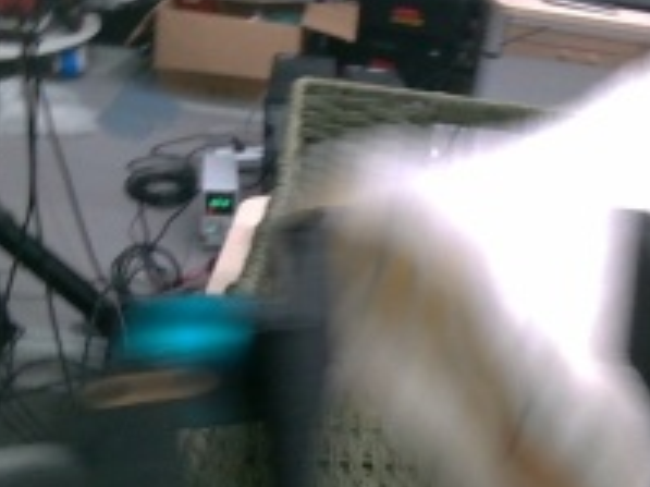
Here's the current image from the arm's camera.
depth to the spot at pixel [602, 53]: 6.7 ft.
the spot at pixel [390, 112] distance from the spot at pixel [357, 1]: 8.4 ft.
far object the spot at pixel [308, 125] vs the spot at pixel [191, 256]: The spot at pixel [191, 256].
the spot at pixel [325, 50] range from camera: 9.2 ft.
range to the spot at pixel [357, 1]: 9.3 ft.
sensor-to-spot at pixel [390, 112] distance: 1.4 ft.
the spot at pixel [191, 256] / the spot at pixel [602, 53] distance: 4.4 ft.
